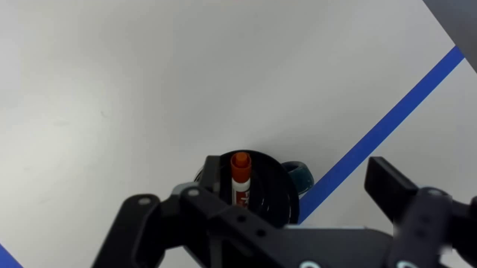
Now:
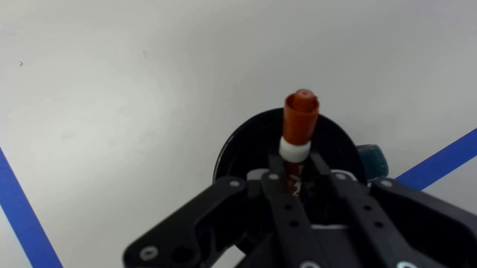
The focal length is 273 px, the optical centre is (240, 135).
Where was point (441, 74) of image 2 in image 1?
[345, 89]
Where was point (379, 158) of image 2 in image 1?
[306, 176]
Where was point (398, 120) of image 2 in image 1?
[320, 131]
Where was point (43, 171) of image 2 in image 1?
[28, 236]
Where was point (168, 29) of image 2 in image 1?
[119, 89]
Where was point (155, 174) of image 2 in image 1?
hidden
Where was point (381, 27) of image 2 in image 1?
[296, 59]
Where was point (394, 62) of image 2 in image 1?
[310, 86]
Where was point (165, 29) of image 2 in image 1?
[116, 89]
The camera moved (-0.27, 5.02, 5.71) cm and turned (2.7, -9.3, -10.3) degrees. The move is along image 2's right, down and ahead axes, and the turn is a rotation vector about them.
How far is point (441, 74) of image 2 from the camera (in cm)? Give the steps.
Match in image 1: (345, 89)
Lens distortion: small
Without the rotation = (345, 89) rotated by (-2.7, 9.3, 10.3) degrees = (405, 124)
Disparity in y = 124 − 74 = 50 px
Pixels from centre = 124 − 135 = -11 px
Depth = (focal length × move down − pixels from centre × move ahead) / disparity = (273 × 5.02 − (-11) × 5.71) / 50 = (1370.46 − (-62.81)) / 50 = 1433.27 / 50 = 28.7 cm
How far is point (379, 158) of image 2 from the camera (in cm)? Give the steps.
Match in image 1: (306, 176)
Lens distortion: small
Without the rotation = (306, 176) rotated by (-2.7, 9.3, 10.3) degrees = (346, 208)
Disparity in y = 208 − 158 = 50 px
Pixels from centre = 208 − 135 = 73 px
Depth = (focal length × move down − pixels from centre × move ahead) / disparity = (273 × 5.02 − 73 × 5.71) / 50 = (1370.46 − 416.83) / 50 = 953.63 / 50 = 19.1 cm
